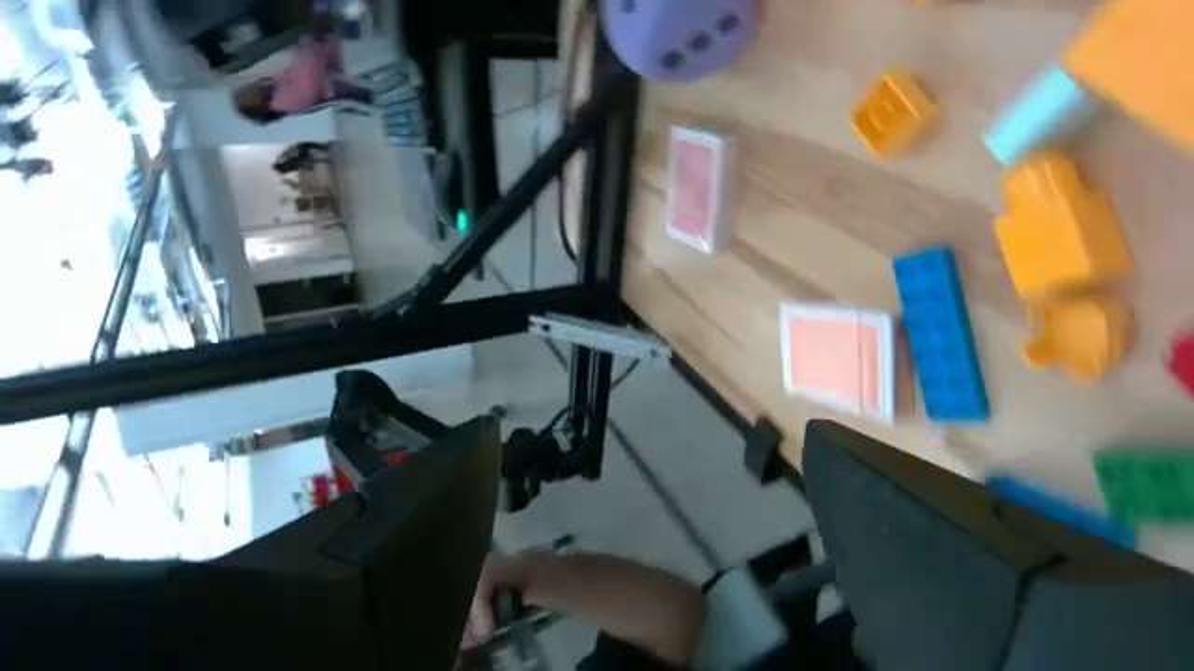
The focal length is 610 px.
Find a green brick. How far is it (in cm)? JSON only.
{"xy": [1146, 476], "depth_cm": 25.0}
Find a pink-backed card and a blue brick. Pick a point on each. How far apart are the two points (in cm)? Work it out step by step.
Pink-backed card: pixel (698, 150), depth ≈ 48.4 cm
Blue brick: pixel (939, 332), depth ≈ 33.3 cm
Offset in the image plane ≈ 18.2 cm
Depth offset = 48.4 − 33.3 = 15.1 cm
Straight-line distance = √(offset in the image plane² + depth offset²) = √(18.2² + 15.1²) = 23.6 cm
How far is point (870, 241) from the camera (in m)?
0.374
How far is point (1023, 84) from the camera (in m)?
0.282
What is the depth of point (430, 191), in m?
1.065
